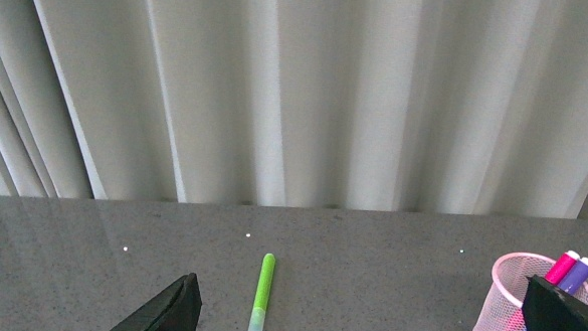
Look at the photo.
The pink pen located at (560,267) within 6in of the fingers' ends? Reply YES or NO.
NO.
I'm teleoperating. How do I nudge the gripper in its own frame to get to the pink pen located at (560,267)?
Right 201mm, down 151mm and forward 198mm.
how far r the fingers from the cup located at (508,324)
336mm.
